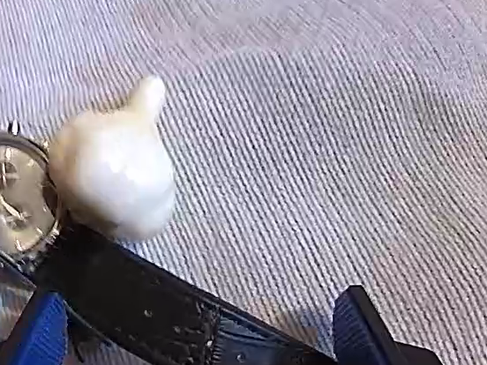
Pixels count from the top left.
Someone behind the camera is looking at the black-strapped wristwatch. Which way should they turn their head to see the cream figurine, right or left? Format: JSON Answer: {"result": "right"}
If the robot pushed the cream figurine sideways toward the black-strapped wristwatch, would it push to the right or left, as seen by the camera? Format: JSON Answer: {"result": "left"}
